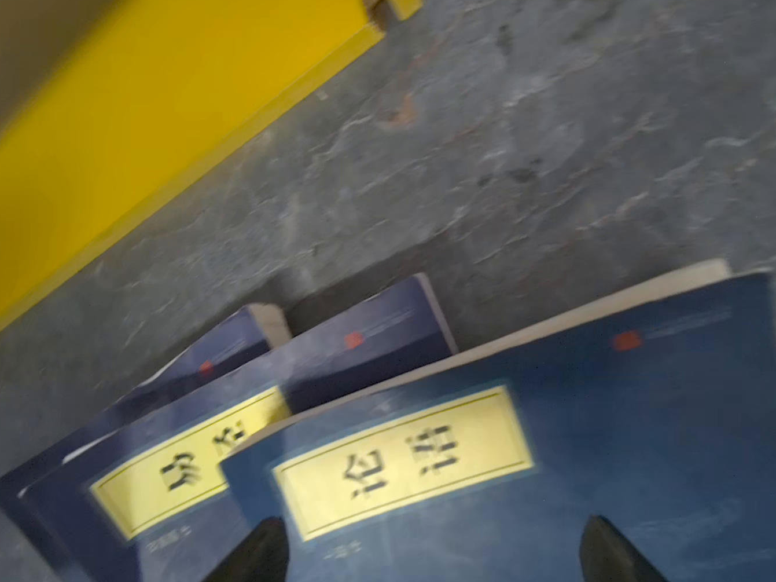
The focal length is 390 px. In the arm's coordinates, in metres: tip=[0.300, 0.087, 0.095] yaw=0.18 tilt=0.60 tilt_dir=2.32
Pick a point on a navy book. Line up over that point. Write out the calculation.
Navy book: at (436, 485)
Where the gripper would land: (475, 470)
Gap right in the image ~ -0.014 m
Gap up in the image ~ -0.006 m
Image right, in the arm's axes = (cos(yaw), sin(yaw)) = (cos(0.18), sin(0.18)) = (0.984, 0.179)
Image up, in the arm's axes = (-sin(yaw), cos(yaw)) = (-0.179, 0.984)
Move = gap right * image right + gap up * image up = -0.014 * (0.984, 0.179) + (-0.006) * (-0.179, 0.984) = (-0.013, -0.008) m
Target = tip + move = (0.300, 0.087) + (-0.013, -0.008) = (0.287, 0.079) m
Distance to move = sqrt((-0.013)**2 + (-0.008)**2) = 0.015 m
Lined up before the move (within 0.02 m)? 0.015 < 0.02, so yes
